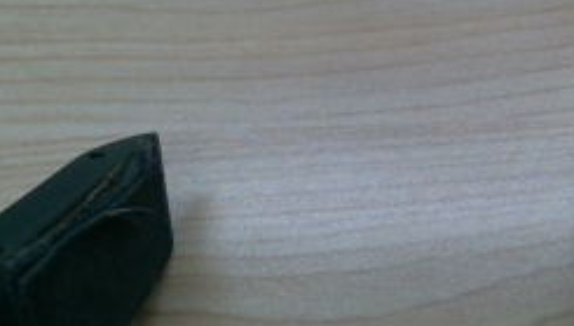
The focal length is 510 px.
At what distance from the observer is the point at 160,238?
0.089 meters

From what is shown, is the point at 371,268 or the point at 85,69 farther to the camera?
the point at 85,69

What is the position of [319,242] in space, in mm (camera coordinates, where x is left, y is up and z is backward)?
(-6, -15, -95)

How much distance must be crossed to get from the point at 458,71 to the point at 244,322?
2.58 inches

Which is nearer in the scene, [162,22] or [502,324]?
[502,324]

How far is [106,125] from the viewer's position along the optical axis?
11.0cm

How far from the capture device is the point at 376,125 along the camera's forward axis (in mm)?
102

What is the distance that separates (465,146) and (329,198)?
0.095 ft

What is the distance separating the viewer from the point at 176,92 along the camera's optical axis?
0.111 metres

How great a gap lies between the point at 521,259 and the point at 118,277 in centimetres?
6.7

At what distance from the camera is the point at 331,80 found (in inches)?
4.22

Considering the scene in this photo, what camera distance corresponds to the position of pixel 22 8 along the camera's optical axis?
0.126 m

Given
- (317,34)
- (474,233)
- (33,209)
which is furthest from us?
(317,34)

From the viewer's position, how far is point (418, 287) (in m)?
0.089

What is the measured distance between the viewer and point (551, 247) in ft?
0.289

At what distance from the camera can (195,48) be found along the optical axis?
0.377ft

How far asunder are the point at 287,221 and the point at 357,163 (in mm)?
18

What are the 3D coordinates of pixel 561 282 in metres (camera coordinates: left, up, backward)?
(-0.049, -0.022, -0.086)

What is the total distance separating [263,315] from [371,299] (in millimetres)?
19

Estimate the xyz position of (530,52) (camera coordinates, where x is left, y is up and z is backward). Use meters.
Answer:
(-0.053, 0.024, -0.103)

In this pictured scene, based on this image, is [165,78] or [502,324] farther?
[165,78]

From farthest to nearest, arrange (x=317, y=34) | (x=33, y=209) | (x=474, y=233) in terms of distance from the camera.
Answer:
(x=317, y=34), (x=474, y=233), (x=33, y=209)

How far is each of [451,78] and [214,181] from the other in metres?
0.053
